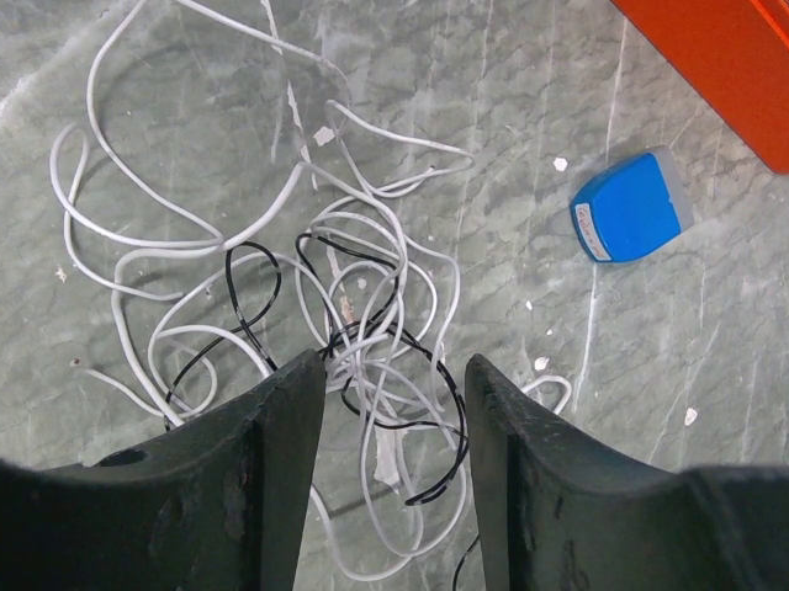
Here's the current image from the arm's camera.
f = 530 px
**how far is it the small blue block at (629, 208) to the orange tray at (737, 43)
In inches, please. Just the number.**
3.6

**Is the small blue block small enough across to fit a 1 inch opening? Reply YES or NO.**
NO.

